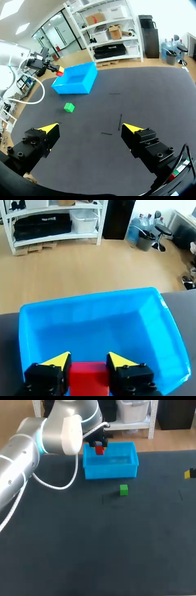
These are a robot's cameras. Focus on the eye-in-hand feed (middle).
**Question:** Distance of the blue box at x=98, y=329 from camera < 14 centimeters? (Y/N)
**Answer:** N

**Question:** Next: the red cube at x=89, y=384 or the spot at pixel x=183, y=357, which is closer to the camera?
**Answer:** the red cube at x=89, y=384

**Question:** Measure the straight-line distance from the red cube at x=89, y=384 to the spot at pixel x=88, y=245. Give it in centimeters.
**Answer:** 166.5 centimeters

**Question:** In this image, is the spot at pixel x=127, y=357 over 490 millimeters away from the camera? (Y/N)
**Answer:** N

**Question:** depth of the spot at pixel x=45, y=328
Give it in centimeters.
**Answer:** 20.4 centimeters

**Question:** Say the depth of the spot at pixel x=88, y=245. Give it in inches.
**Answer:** 61.9 inches

